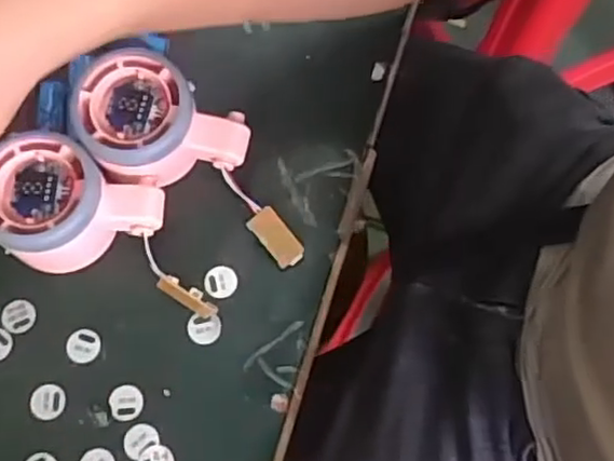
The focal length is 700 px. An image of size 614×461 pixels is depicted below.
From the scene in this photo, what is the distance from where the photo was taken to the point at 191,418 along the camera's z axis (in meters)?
0.340

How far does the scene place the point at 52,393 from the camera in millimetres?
341

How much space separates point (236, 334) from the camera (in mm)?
354

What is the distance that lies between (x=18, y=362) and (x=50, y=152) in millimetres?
106

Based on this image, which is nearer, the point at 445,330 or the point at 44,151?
the point at 44,151

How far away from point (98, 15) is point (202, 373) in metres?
0.176

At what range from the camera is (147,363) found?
0.348 meters

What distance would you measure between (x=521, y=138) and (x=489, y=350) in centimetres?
16.6

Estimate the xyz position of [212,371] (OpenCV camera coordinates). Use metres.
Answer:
(-0.047, 0.070, 0.348)

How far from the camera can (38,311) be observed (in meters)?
0.356

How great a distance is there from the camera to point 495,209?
1.808ft

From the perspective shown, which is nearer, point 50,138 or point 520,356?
point 50,138

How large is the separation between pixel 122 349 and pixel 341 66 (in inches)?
7.84

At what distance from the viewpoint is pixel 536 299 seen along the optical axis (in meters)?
0.503

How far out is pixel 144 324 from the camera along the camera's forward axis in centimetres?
35.3

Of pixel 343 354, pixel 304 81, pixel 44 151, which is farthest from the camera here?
pixel 343 354

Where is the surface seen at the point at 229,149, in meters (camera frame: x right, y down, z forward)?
(-0.039, -0.041, 0.351)

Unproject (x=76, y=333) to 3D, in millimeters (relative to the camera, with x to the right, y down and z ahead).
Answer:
(-117, 52, 352)

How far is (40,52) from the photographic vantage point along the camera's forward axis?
0.855 ft

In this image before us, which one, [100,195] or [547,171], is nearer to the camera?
[100,195]

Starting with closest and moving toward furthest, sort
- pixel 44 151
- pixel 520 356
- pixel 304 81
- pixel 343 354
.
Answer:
pixel 44 151 → pixel 304 81 → pixel 520 356 → pixel 343 354

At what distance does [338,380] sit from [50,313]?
275 millimetres

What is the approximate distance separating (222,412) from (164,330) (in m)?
0.050
